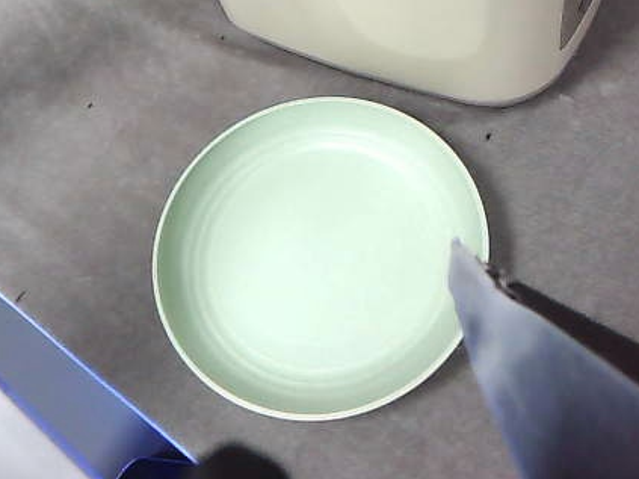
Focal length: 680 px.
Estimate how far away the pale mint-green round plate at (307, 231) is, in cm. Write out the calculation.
Physical size ≈ 19.8 cm
Edge pixels: (266, 413), (368, 102)
Size in pixels = √((368 − 266)² + (413 − 102)²) = 327 px
Distance from the camera = focal length × physical size / size in pixels = 680 × 19.8 / 327 = 41.2 cm
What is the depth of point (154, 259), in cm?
42.7
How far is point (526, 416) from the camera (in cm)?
10.9
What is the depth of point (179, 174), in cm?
48.7
